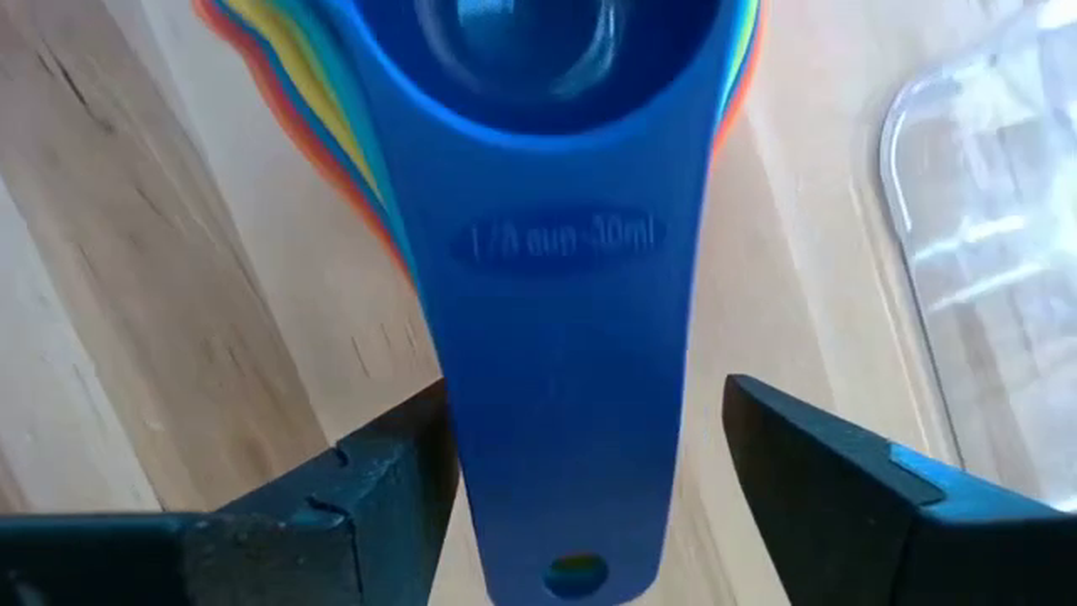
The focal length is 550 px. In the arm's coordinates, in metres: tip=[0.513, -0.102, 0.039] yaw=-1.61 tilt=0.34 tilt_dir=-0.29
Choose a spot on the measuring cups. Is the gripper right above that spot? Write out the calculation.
Measuring cups: pixel (564, 101)
Where the gripper would land: (599, 398)
Error right in the picture ≈ -0.013 m
Error up in the picture ≈ 0.044 m
Picture right, in the arm's axes = (cos(yaw), sin(yaw)) = (cos(-1.61), sin(-1.61)) = (-0.039, -0.999)
Picture up, in the arm's axes = (-sin(yaw), cos(yaw)) = (0.999, -0.039)
Move = error right · picture right + error up · picture up = -0.013 · (-0.039, -0.999) + 0.044 · (0.999, -0.039) = (0.044, 0.011) m
Target = tip + move = (0.513, -0.102) + (0.044, 0.011) = (0.557, -0.091) m
Length of the move = √(0.044² + 0.011²) = 0.045 m
Lined up (within 0.02 m)? 0.045 ≥ 0.02, so no
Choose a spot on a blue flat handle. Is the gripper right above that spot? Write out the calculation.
Blue flat handle: pixel (564, 352)
Where the gripper would land: (599, 398)
Error right in the picture ≈ -0.012 m
Error up in the picture ≈ 0.014 m
Picture right, in the arm's axes = (cos(yaw), sin(yaw)) = (cos(-1.61), sin(-1.61)) = (-0.039, -0.999)
Picture up, in the arm's axes = (-sin(yaw), cos(yaw)) = (0.999, -0.039)
Move = error right · picture right + error up · picture up = -0.012 · (-0.039, -0.999) + 0.014 · (0.999, -0.039) = (0.014, 0.011) m
Target = tip + move = (0.513, -0.102) + (0.014, 0.011) = (0.527, -0.091) m
Length of the move = √(0.014² + 0.011²) = 0.018 m
Lined up (within 0.02 m)? 0.018 < 0.02, so yes
